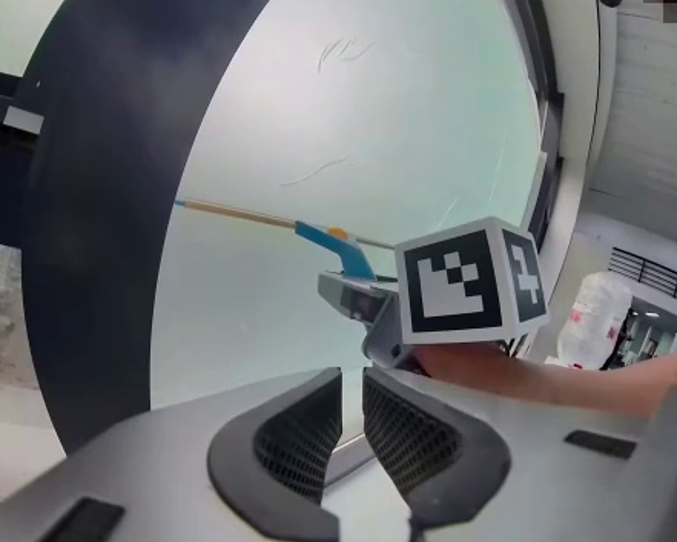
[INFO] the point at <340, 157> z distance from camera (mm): 286
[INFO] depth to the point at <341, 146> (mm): 282
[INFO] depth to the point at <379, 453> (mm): 95
